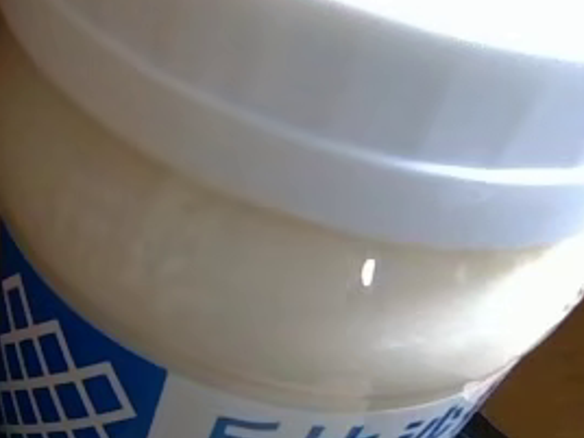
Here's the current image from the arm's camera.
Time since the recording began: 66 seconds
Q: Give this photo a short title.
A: Close-up of a lidded jar
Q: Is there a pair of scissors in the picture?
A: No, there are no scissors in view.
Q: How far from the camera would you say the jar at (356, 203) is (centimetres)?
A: 5.5cm
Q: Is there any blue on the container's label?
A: Yes, there is.
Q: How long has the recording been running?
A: It has been running for 66 seconds.
